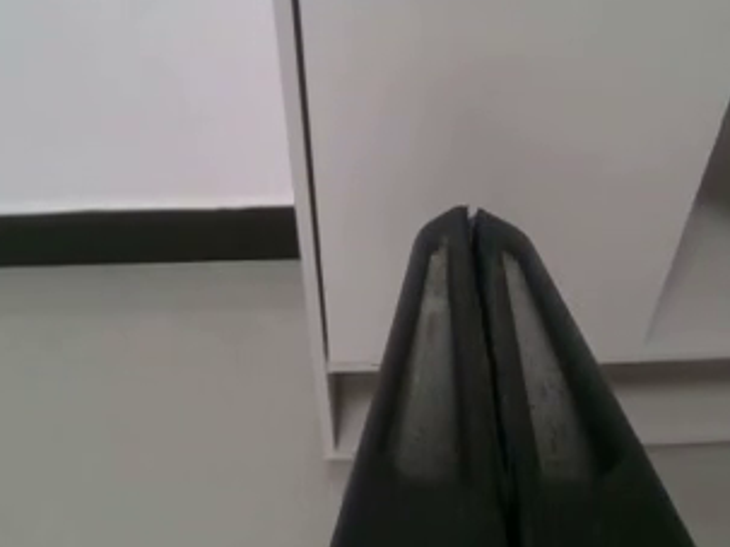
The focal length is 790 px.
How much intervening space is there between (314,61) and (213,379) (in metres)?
0.376

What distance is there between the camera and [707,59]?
1.230 feet

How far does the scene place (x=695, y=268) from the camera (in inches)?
23.24

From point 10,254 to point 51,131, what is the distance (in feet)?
0.450

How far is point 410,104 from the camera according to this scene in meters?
0.385

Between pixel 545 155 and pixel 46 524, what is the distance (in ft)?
1.497

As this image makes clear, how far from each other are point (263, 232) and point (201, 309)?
90 millimetres

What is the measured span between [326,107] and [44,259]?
1.468ft

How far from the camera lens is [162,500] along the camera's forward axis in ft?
1.987

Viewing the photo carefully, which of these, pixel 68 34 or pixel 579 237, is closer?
pixel 579 237

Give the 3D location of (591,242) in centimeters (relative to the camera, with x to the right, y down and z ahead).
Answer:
(13.5, -1.9, 45.9)

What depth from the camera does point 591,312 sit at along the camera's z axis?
19.80 inches

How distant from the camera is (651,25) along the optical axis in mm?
361

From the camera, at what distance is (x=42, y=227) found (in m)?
0.711

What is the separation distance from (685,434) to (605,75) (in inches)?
14.87

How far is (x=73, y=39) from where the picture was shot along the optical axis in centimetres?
60.4

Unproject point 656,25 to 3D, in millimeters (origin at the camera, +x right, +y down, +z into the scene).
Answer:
(138, -118, 361)

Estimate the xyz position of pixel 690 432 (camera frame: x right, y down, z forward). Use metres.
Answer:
(0.272, 0.133, 0.638)

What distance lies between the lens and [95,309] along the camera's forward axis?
71.9cm

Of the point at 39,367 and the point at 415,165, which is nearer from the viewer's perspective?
the point at 415,165

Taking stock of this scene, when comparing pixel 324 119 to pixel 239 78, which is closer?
pixel 324 119
